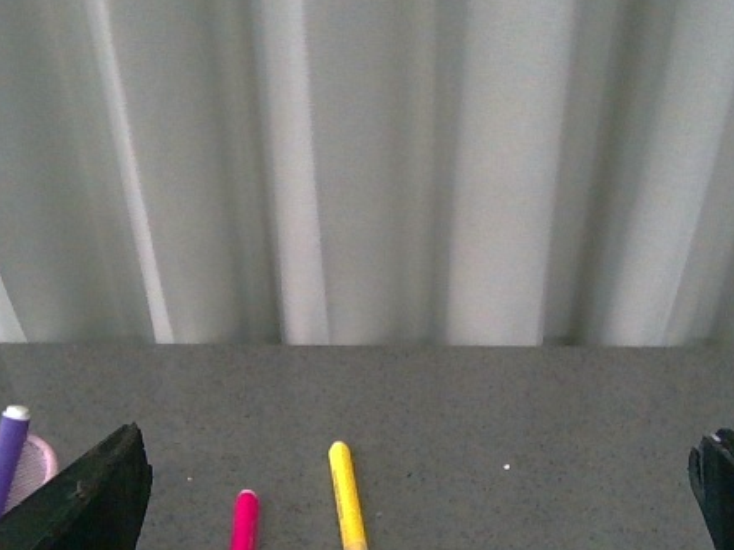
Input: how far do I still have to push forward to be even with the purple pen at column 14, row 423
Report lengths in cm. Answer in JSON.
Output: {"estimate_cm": 17.8}
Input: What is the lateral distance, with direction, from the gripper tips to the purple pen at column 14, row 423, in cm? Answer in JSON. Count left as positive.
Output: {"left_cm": 17.9}
